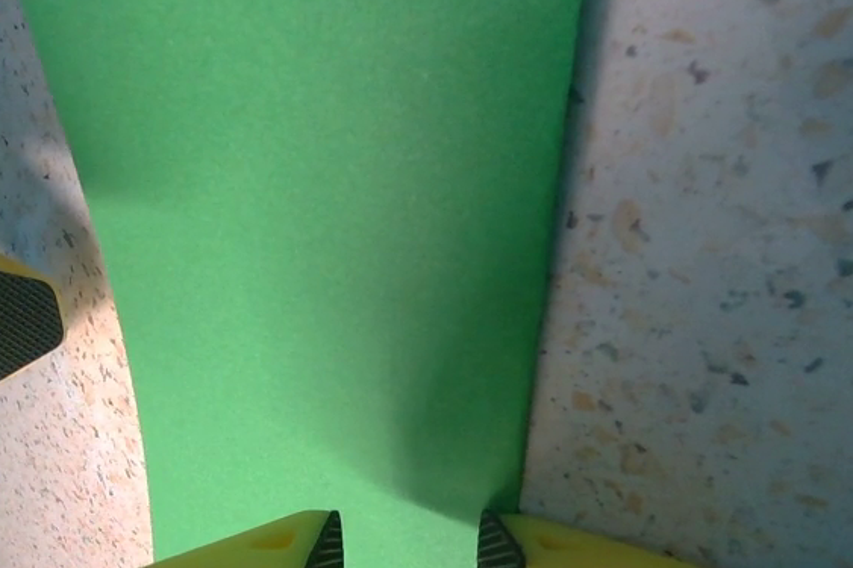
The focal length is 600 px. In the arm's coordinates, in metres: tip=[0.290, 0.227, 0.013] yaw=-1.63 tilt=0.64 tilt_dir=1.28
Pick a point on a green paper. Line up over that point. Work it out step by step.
Green paper: pixel (315, 138)
Where the gripper would land: (435, 521)
Offset right in the image ≈ -0.020 m
Offset up in the image ≈ 0.061 m
Image right, in the arm's axes = (cos(yaw), sin(yaw)) = (cos(-1.63), sin(-1.63)) = (-0.059, -0.998)
Image up, in the arm's axes = (-sin(yaw), cos(yaw)) = (0.998, -0.059)
Move = offset right · image right + offset up · image up = -0.020 · (-0.059, -0.998) + 0.061 · (0.998, -0.059) = (0.062, 0.016) m
Target = tip + move = (0.290, 0.227) + (0.062, 0.016) = (0.352, 0.243) m
Distance to move = √(0.062² + 0.016²) = 0.064 m
Lined up before moving (within 0.02 m)? 0.064 ≥ 0.02, so no
